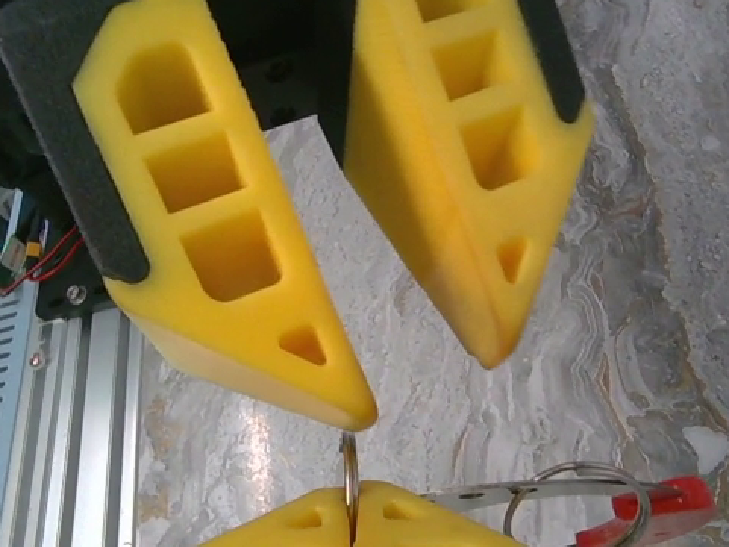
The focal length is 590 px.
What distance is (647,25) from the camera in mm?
409

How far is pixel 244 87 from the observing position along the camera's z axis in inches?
4.97

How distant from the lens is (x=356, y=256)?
36.9 centimetres

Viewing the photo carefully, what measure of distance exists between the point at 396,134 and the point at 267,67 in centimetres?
4.6

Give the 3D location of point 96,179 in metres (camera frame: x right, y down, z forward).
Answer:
(-0.033, -0.011, 0.071)

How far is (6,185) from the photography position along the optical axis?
0.367m

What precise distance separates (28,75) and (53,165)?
0.011 m

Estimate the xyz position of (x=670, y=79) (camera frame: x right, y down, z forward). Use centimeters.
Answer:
(19.3, -12.2, 38.1)

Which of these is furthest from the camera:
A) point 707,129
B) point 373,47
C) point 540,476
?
point 707,129

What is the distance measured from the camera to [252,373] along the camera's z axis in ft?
0.249

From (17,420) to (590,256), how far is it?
1.199 ft

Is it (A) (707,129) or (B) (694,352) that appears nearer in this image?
(B) (694,352)

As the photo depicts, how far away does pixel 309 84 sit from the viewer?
0.135 metres

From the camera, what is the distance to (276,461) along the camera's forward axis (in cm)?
31.5

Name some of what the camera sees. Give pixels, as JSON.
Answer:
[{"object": "keyring", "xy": [617, 531]}]

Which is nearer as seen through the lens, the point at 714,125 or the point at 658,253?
the point at 658,253

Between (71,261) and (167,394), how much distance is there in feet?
0.449

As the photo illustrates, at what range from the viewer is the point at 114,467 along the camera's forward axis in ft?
1.101
